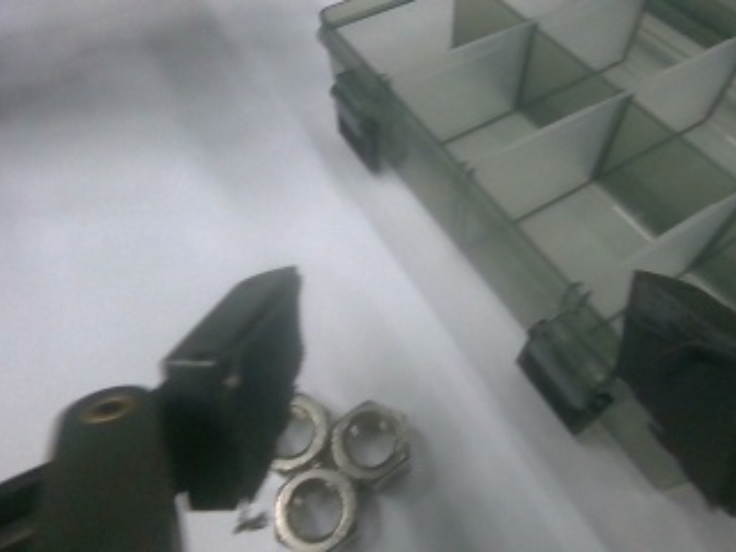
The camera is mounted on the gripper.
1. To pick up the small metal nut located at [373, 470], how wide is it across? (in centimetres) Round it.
around 2 centimeters
